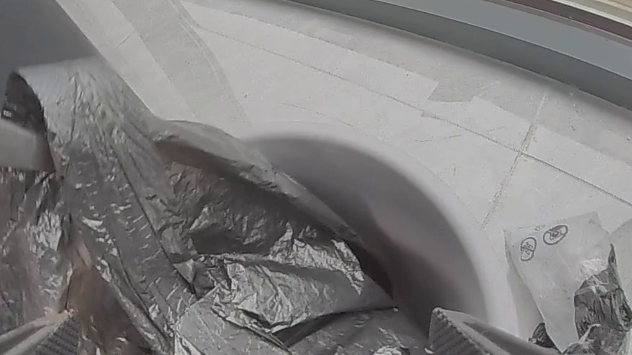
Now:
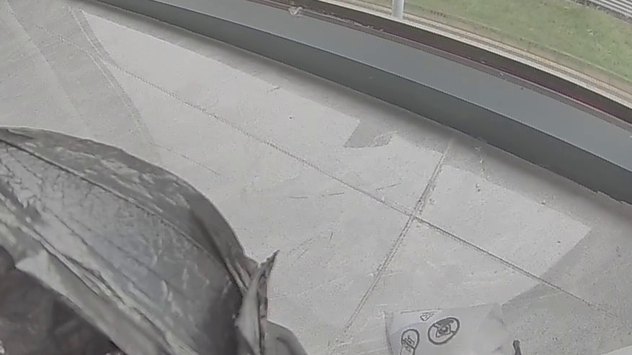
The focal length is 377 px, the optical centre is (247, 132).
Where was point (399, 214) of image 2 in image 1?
[509, 150]
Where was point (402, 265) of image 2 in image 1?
[514, 192]
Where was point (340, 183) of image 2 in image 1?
[457, 127]
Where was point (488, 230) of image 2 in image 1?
[582, 161]
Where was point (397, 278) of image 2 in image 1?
[511, 202]
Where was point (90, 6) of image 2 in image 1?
out of view
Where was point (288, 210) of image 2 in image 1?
[416, 151]
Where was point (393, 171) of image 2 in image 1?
[500, 115]
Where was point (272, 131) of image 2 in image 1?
[392, 87]
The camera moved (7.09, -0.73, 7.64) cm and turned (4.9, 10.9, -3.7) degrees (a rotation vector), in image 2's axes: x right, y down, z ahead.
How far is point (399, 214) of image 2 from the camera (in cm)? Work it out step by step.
Match in image 1: (509, 150)
Lens distortion: too large to triangulate
Depth ≈ 34.0 cm
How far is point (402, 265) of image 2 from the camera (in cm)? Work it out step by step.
Match in image 1: (514, 192)
Lens distortion: too large to triangulate
Depth ≈ 30.8 cm
